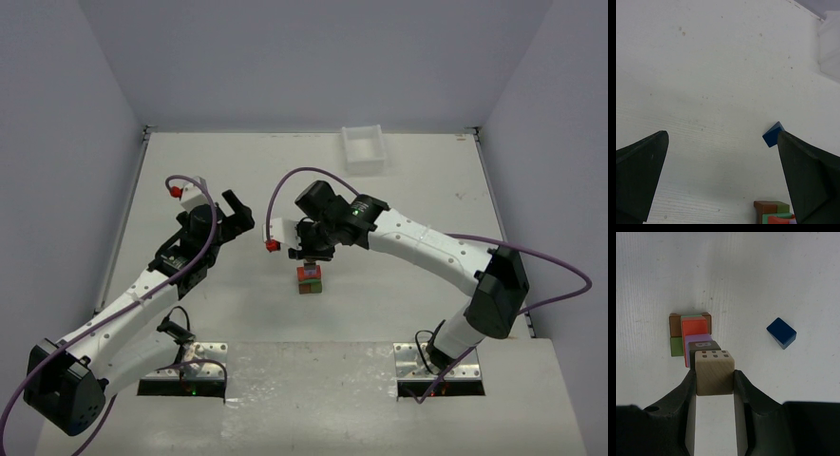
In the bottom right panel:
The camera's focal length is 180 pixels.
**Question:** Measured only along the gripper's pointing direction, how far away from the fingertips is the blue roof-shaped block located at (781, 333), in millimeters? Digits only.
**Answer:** 132

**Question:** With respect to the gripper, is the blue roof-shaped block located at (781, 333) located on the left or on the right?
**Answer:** right

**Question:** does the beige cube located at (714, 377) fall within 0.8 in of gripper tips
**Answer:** yes

